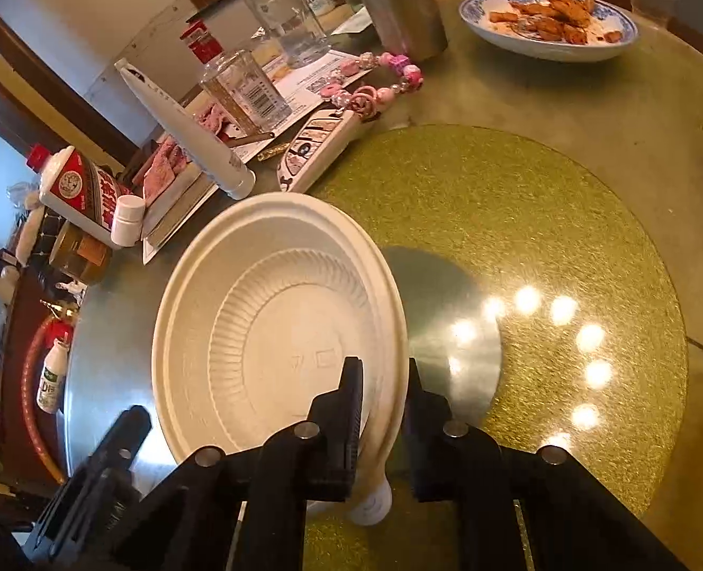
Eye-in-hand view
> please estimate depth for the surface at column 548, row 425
The surface at column 548, row 425 sits about 12.0 cm away.
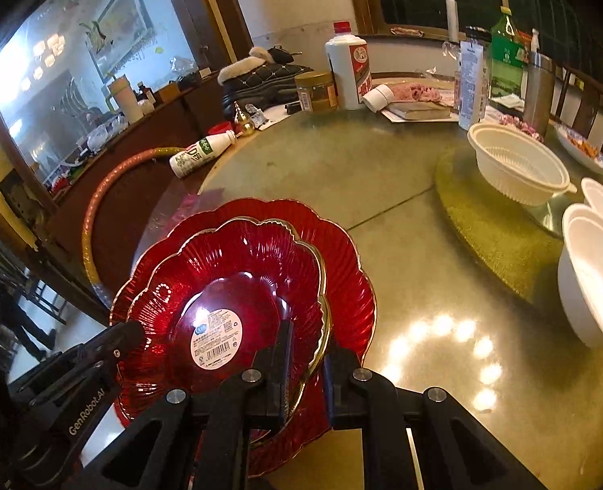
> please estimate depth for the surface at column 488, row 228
The surface at column 488, row 228 sits about 20.3 cm away.
